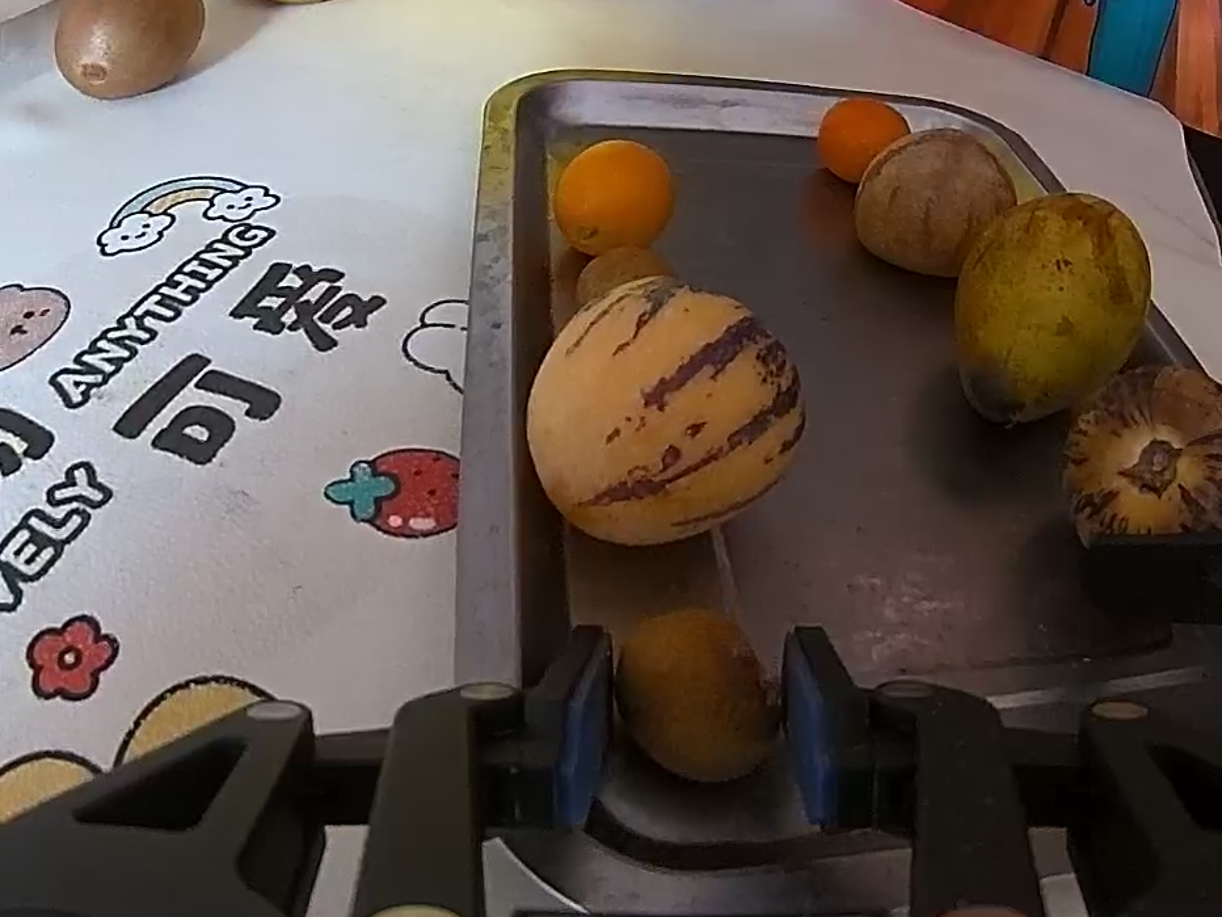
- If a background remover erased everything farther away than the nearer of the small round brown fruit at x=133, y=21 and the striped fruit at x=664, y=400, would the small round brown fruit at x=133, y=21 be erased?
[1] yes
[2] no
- 1
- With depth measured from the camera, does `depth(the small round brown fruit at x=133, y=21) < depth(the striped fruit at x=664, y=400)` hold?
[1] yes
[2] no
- 2
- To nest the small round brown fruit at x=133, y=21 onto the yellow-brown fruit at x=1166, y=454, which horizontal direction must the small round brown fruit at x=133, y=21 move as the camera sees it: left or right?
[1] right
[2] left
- 1
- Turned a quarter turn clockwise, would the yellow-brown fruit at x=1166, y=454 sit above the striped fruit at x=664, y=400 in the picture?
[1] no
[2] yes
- 1
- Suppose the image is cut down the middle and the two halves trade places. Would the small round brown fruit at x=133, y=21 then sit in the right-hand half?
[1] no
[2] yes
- 2
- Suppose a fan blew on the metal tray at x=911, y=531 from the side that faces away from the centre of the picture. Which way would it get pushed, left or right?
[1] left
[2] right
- 1
